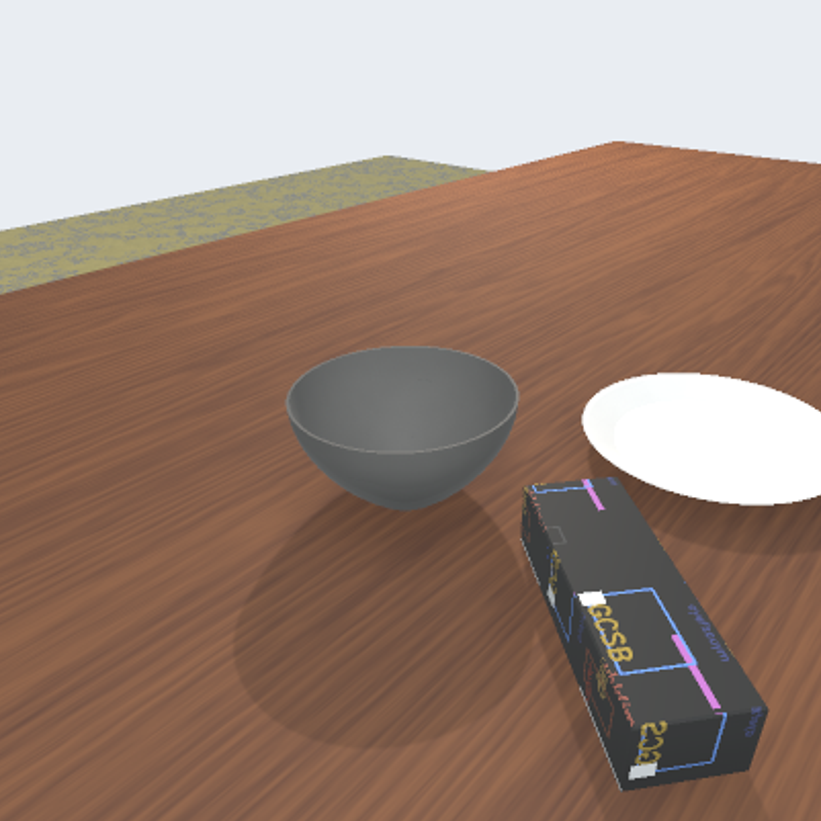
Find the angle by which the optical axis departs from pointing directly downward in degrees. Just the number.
61
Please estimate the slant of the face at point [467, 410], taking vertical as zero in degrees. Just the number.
32
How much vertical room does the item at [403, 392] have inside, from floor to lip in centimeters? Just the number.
5.1
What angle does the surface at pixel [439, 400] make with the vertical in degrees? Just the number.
32
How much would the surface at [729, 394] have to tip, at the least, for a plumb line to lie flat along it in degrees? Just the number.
62
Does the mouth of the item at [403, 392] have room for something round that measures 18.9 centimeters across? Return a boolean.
false
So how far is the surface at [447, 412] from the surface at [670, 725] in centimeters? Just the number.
21.3
